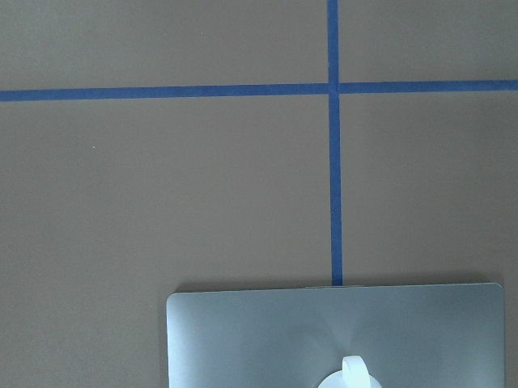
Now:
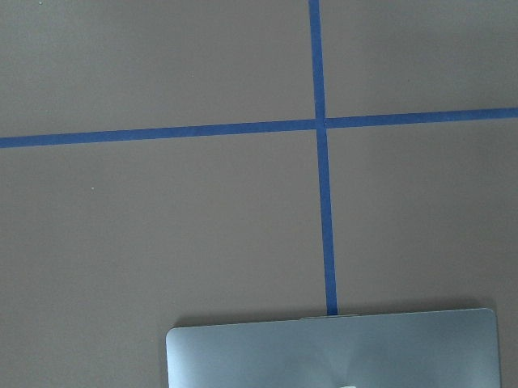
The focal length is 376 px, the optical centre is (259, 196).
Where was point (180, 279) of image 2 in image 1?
[183, 244]
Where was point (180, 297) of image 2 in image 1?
[181, 262]
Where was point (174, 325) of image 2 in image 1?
[175, 290]
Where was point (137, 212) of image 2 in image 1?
[139, 174]
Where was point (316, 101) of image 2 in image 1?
[330, 64]
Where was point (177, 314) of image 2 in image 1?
[178, 279]
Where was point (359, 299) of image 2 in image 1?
[365, 270]
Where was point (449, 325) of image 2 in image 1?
[456, 299]
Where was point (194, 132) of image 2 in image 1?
[201, 92]
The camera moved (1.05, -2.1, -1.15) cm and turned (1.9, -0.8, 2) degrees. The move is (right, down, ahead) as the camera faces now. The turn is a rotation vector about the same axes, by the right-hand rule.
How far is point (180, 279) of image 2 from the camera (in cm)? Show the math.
Same point in image 1: (183, 244)
Lens distortion: small
Corrected for the turn = (183, 244) rotated by (-1.9, 0.8, -2) degrees = (190, 259)
Parallax in y = 259 - 279 = -20 px
Pixels from centre = 259 - 196 = 63 px
Depth = (focal length * move down - pixels from centre * move ahead) / parallax = (376 * (-2.1) - 63 * (-1.15)) / (-20) = (-789.6 - (-72.45)) / (-20) = -717.15 / (-20) = 35.9 cm
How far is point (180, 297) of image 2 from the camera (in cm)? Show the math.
Same point in image 1: (181, 262)
Lens distortion: small
Corrected for the turn = (181, 262) rotated by (-1.9, 0.8, -2) degrees = (189, 277)
Parallax in y = 277 - 297 = -20 px
Pixels from centre = 277 - 196 = 81 px
Depth = (focal length * move down - pixels from centre * move ahead) / parallax = (376 * (-2.1) - 81 * (-1.15)) / (-20) = (-789.6 - (-93.15)) / (-20) = -696.45 / (-20) = 34.8 cm
